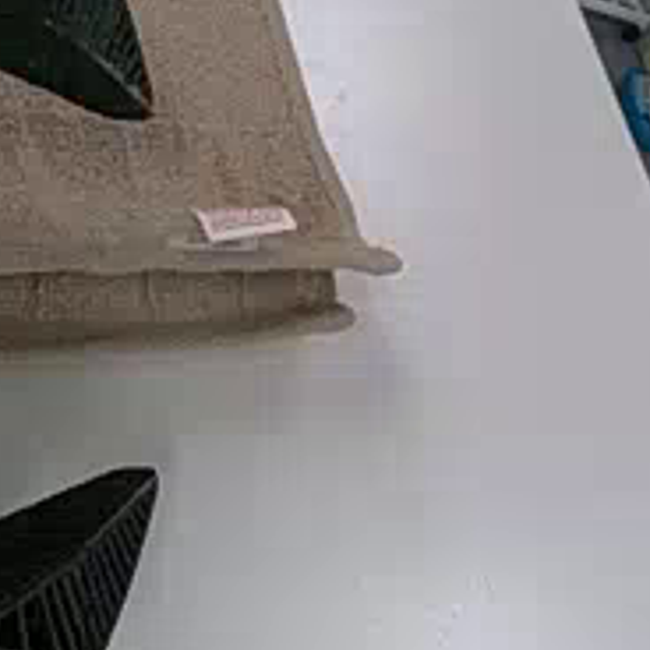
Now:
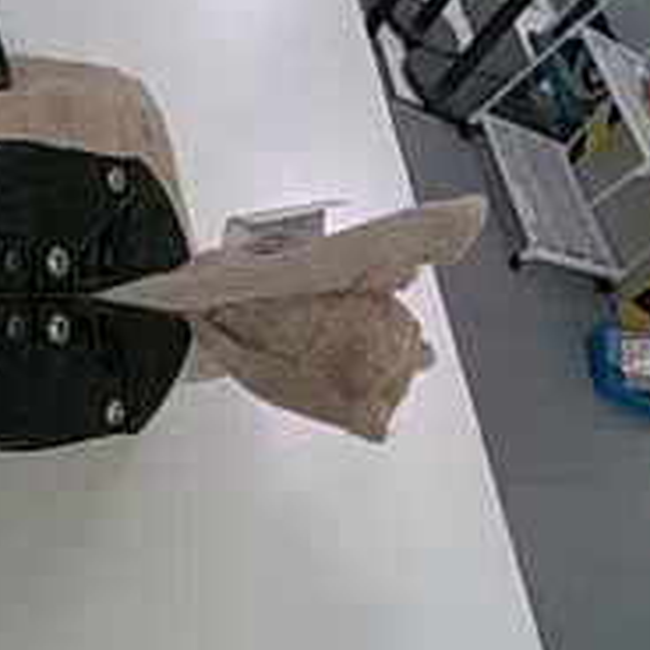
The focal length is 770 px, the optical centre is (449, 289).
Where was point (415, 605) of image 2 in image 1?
[556, 184]
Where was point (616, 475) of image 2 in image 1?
hidden
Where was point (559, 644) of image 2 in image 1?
hidden
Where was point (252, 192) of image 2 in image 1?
out of view
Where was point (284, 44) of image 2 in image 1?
out of view
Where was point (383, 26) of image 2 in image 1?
out of view
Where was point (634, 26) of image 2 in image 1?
out of view
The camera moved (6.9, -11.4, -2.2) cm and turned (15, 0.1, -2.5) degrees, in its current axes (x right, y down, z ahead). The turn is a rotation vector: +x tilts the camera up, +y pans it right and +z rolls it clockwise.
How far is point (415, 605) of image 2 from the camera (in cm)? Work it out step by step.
In image 1: (556, 184)
Lens distortion: small
With the camera's turn undone = (556, 184) rotated by (-15, -0.1, 2.5) degrees = (555, 391)
Shift in y = 391 - 605 = -214 px
Pixels from centre = 391 - 289 = 102 px
Depth = (focal length · move down - pixels from centre · move ahead) / shift = (770 · (-11.4) - 102 · (-2.2)) / (-214) = (-8778 - (-224.4)) / (-214) = -8553.6 / (-214) = 40.0 cm
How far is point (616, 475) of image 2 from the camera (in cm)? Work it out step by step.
In image 1: hidden, so can't triangulate
Depth by eye ≈ 202.2 cm
